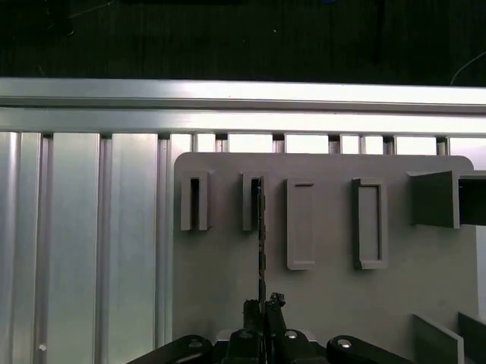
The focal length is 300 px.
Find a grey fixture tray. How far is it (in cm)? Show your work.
Position in the image: (360, 272)
Edges: (174, 255), (475, 260)
Span in the image = √((475 − 174)² + (260 − 255)²) = 301 px
Actual span ≈ 20.6 cm
Depth = focal length × actual span ÷ span in the image = 300 × 20.6 ÷ 301 = 20.5 cm
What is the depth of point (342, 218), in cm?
20.2
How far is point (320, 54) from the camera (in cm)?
105.2
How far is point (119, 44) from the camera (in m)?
1.01
